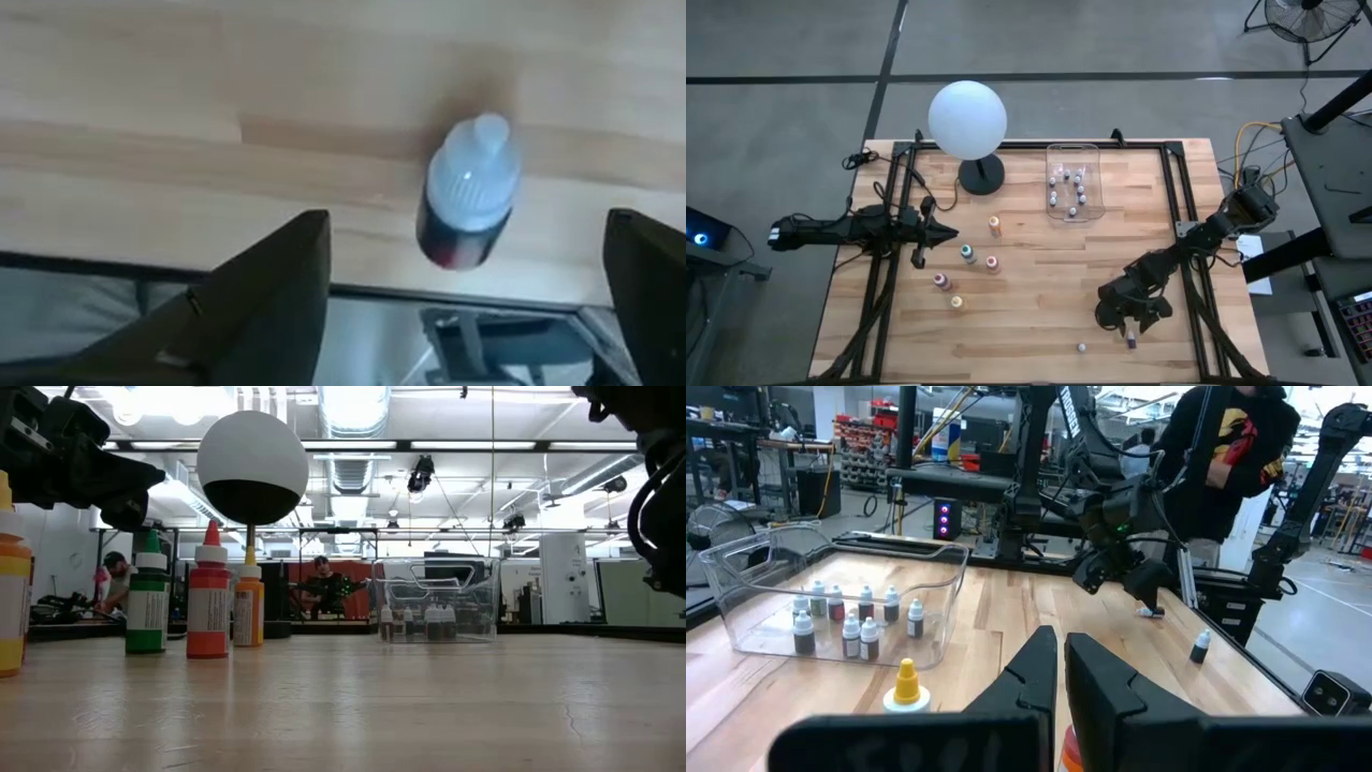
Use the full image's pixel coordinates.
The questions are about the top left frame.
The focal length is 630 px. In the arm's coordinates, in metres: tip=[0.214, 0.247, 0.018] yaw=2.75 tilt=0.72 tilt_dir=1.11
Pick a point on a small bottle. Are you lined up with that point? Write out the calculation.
Small bottle: at (468, 194)
Going straight down, the gripper lands at: (483, 190)
Gap right in the picture ~ -0.002 m
Gap up in the picture ~ -0.002 m
Picture right, in the arm's axes = (cos(yaw), sin(yaw)) = (cos(2.75), sin(2.75)) = (-0.924, 0.382)
Picture up, in the arm's axes = (-sin(yaw), cos(yaw)) = (-0.382, -0.924)
Move = gap right * picture right + gap up * picture up = -0.002 * (-0.924, 0.382) + (-0.002) * (-0.382, -0.924) = (0.003, 0.001) m
New position = tip + move = (0.214, 0.247) + (0.003, 0.001) = (0.217, 0.248) m
Distance to move = sqrt(0.003**2 + 0.001**2) = 0.003 m
Lined up (within 0.02 m)? 0.003 < 0.02, so yes
